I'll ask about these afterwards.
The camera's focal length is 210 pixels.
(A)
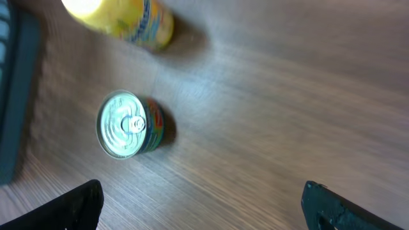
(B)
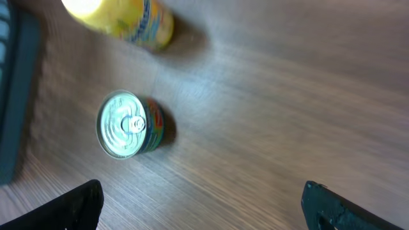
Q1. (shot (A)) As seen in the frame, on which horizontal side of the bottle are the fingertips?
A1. right

